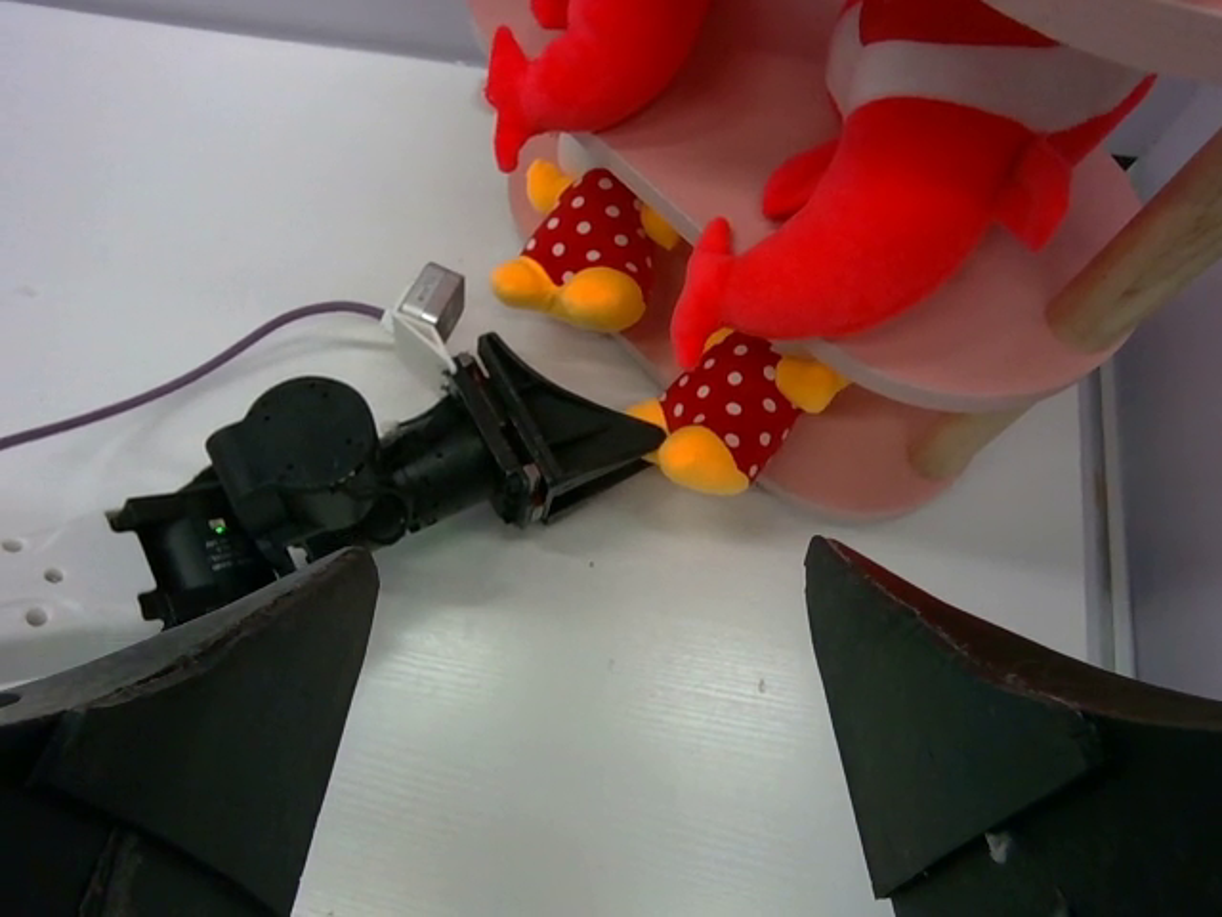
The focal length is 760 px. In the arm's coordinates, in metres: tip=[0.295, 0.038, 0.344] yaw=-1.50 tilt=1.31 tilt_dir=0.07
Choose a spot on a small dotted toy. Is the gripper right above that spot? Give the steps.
Small dotted toy: pixel (728, 411)
Where the gripper would land: (617, 730)
Offset right in the image ≈ 0.064 m
Offset up in the image ≈ 0.156 m
Image right, in the arm's axes = (cos(yaw), sin(yaw)) = (cos(-1.50), sin(-1.50)) = (0.071, -0.997)
Image up, in the arm's axes = (-sin(yaw), cos(yaw)) = (0.997, 0.071)
Move = offset right × image right + offset up × image up = 0.064 × (0.071, -0.997) + 0.156 × (0.997, 0.071) = (0.160, -0.053) m
Target = tip + move = (0.295, 0.038) + (0.160, -0.053) = (0.455, -0.015) m
Length of the move = √(0.160² + (-0.053)²) = 0.169 m
Lined up (within 0.02 m)? 0.169 ≥ 0.02, so no
